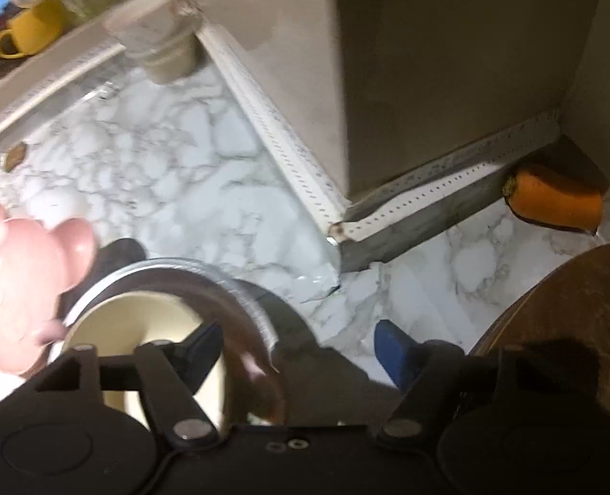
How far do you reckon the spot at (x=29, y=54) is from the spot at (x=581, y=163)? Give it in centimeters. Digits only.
75.4
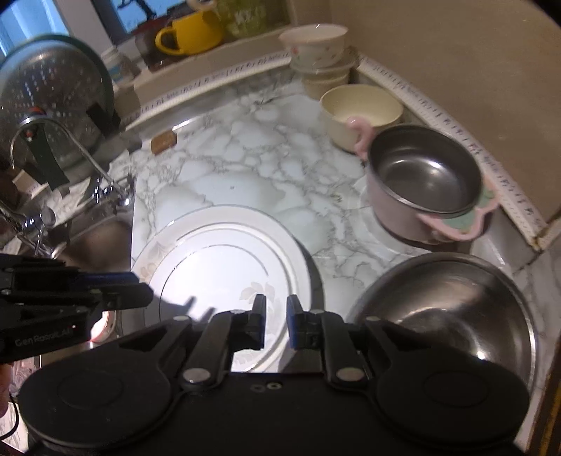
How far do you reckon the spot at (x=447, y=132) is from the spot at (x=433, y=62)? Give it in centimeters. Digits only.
9.1
